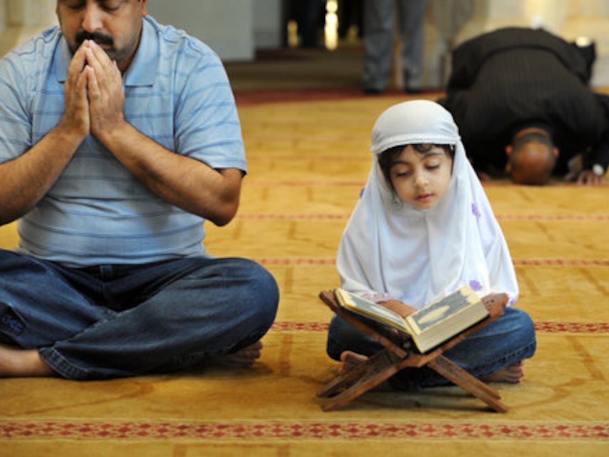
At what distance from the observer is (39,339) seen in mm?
2669

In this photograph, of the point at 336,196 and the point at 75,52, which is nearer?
the point at 75,52

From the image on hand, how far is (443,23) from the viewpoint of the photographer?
33.7 ft

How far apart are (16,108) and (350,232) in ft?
2.53

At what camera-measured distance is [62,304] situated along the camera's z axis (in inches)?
104

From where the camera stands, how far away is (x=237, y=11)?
13494 mm

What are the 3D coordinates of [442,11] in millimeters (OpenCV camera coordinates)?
(1144, -1801, 10245)

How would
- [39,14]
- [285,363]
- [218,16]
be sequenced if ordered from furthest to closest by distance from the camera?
[218,16] > [39,14] > [285,363]

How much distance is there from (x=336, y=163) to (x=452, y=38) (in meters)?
4.51

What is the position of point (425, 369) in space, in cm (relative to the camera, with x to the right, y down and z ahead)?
(25, 29, 255)

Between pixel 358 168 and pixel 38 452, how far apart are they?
150 inches

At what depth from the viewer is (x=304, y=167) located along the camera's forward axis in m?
5.94

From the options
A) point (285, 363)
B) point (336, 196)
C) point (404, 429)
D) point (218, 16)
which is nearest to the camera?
point (404, 429)

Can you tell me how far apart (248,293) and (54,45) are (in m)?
0.70

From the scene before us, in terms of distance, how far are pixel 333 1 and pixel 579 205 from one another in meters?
17.2

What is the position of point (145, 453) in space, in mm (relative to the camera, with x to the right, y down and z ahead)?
(-284, 402, 2216)

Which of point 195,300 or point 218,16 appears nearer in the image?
point 195,300

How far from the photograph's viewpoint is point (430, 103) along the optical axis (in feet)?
8.42

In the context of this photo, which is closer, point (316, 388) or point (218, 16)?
point (316, 388)

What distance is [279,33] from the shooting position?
17.5m

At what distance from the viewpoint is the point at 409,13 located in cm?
904

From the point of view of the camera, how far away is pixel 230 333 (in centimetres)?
266

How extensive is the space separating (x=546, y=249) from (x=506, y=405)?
169 cm
